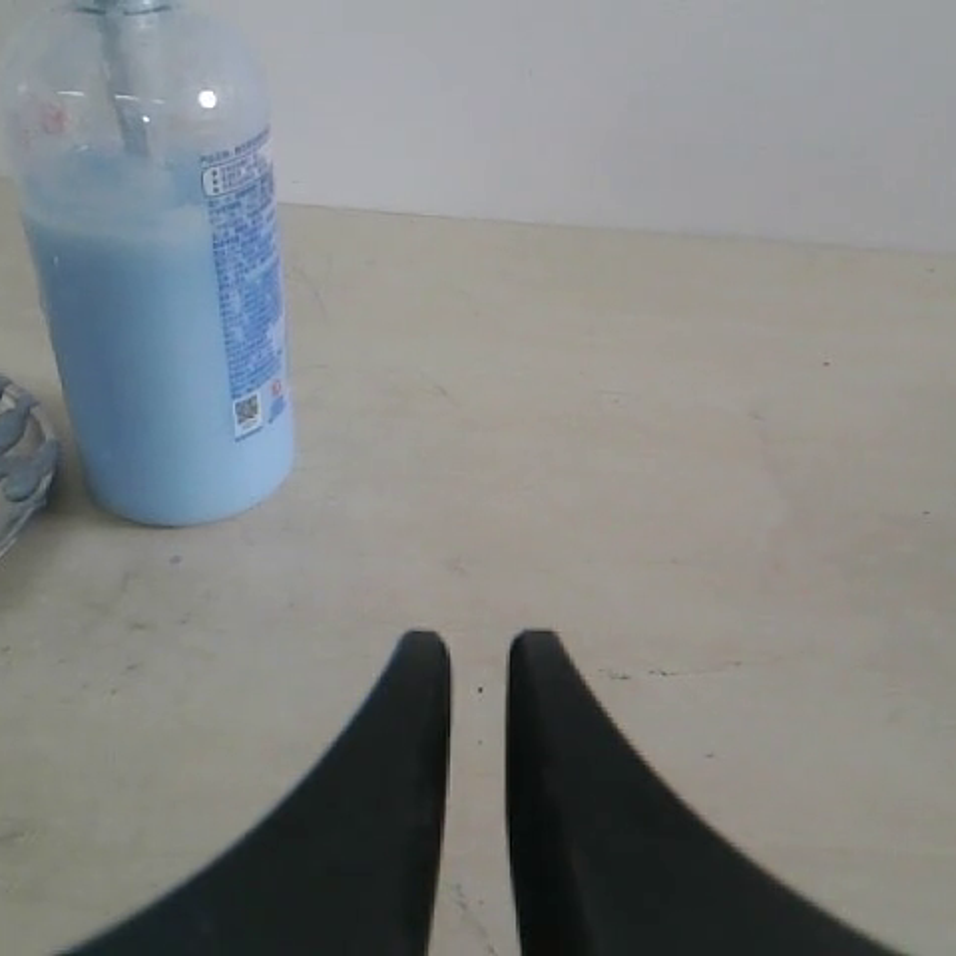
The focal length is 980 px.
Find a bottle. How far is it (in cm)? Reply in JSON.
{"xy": [134, 98], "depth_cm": 29.5}
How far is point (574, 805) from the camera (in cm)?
7.9
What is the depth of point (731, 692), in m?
0.335
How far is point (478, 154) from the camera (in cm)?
61.9
